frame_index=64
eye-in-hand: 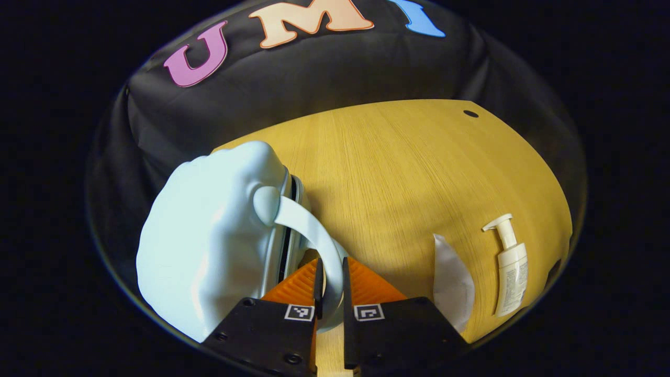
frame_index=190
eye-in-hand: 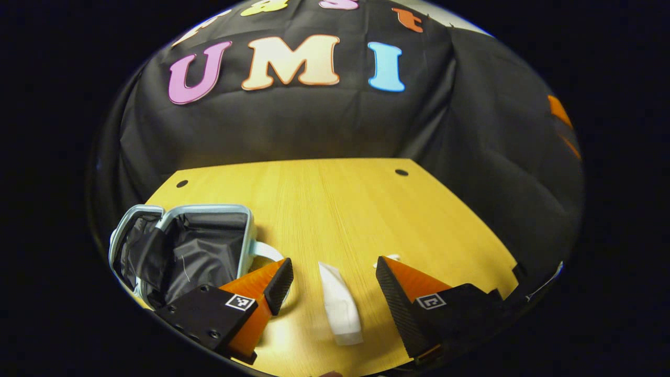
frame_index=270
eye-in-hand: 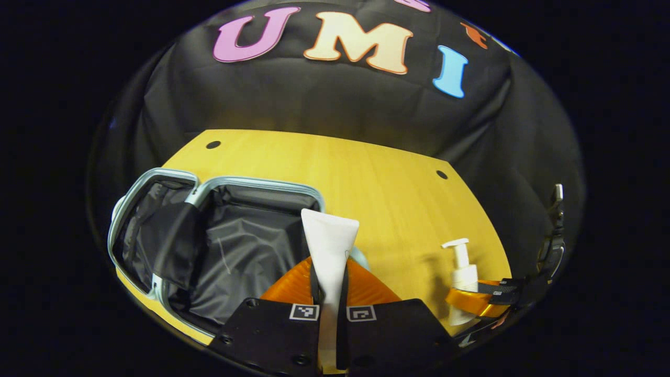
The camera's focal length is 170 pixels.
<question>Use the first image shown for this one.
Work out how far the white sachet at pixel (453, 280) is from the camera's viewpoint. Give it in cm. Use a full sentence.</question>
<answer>The camera is separated from the white sachet at pixel (453, 280) by 12.9 cm.</answer>
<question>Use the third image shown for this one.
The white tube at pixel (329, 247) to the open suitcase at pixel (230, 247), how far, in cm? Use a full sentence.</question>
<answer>The segment joining the white tube at pixel (329, 247) and the open suitcase at pixel (230, 247) has a length of 21.7 cm.</answer>
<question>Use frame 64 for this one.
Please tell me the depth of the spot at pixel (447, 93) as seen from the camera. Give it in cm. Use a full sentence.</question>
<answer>Along the camera's viewing axis, the spot at pixel (447, 93) is 40.2 cm out.</answer>
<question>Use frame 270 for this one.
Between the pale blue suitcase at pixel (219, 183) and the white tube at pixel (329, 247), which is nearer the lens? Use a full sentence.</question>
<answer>Between the white tube at pixel (329, 247) and the pale blue suitcase at pixel (219, 183), the one that comes first in depth is the white tube.</answer>
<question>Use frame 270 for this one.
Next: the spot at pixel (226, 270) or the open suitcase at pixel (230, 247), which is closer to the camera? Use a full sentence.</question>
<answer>Comparing the spot at pixel (226, 270) with the open suitcase at pixel (230, 247), the nearer to the camera is the spot at pixel (226, 270).</answer>
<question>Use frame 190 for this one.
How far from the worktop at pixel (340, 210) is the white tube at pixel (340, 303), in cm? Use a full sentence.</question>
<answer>The white tube at pixel (340, 303) and the worktop at pixel (340, 210) sit about 24.2 cm from each other.</answer>
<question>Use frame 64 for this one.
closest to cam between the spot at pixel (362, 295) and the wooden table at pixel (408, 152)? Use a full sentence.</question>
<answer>Of the spot at pixel (362, 295) and the wooden table at pixel (408, 152), the camera is closer to the spot at pixel (362, 295).</answer>
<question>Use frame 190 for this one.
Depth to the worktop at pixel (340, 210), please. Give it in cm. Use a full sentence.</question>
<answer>The camera depth at the worktop at pixel (340, 210) is 39.0 cm.</answer>
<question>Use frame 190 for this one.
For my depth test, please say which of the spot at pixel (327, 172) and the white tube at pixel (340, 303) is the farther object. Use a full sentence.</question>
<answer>Of the spot at pixel (327, 172) and the white tube at pixel (340, 303), the more distant from the viewpoint is the spot at pixel (327, 172).</answer>
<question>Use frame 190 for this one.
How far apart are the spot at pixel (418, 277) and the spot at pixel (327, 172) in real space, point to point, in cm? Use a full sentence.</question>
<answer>The real-world distance between the spot at pixel (418, 277) and the spot at pixel (327, 172) is approximately 49.4 cm.</answer>
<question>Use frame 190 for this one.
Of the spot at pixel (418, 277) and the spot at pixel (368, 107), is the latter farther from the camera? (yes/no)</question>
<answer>yes</answer>
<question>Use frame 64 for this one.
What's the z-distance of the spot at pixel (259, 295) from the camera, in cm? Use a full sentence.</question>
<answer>From the lens, the spot at pixel (259, 295) is about 10.2 cm away.</answer>
